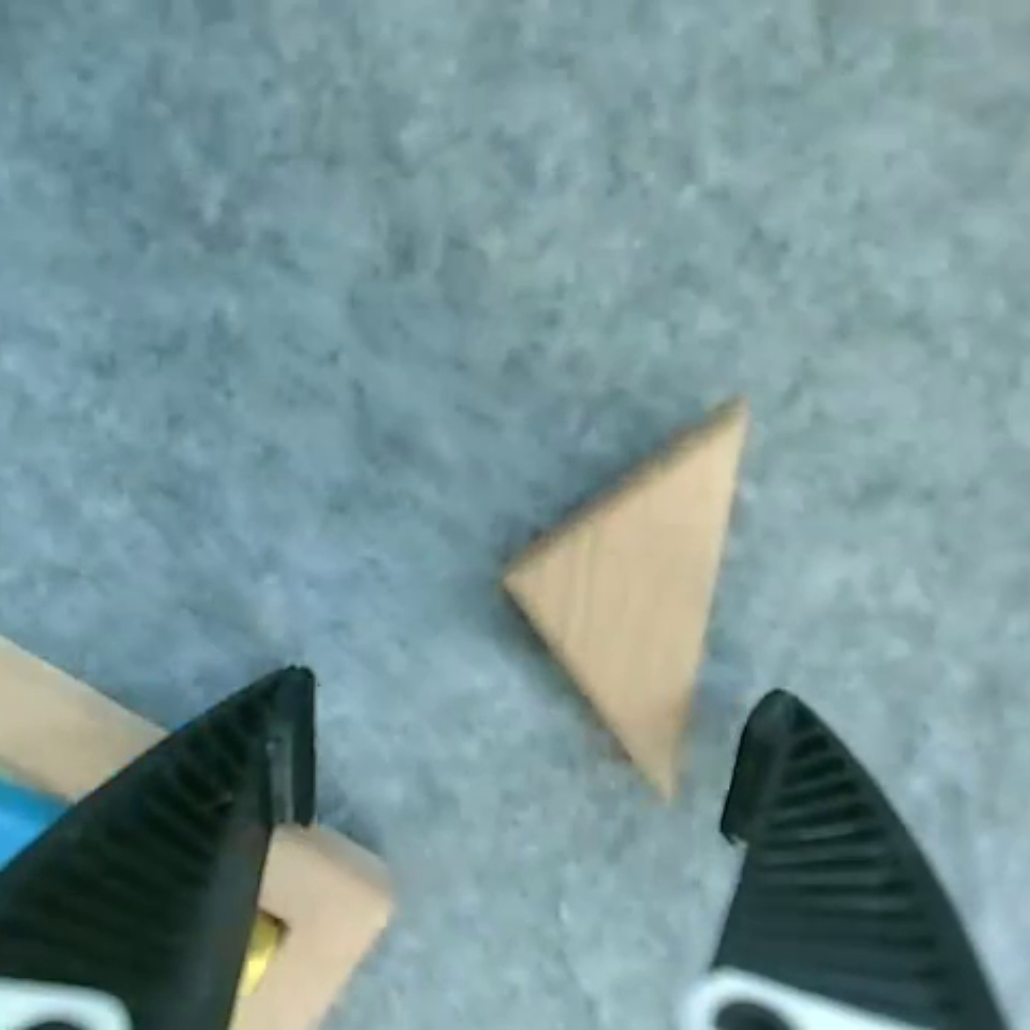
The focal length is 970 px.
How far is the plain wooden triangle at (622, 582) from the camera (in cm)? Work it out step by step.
Real span ~ 2.3 cm
Edges: (512, 560), (710, 600)
Span in pixels = sqrt((710 - 512)**2 + (600 - 560)**2) = 202 px
Distance = focal length * real span / span in pixels = 970 * 2.3 / 202 = 11.0 cm
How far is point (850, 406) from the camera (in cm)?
12.1
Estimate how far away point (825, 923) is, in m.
0.088
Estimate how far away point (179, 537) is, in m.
0.119
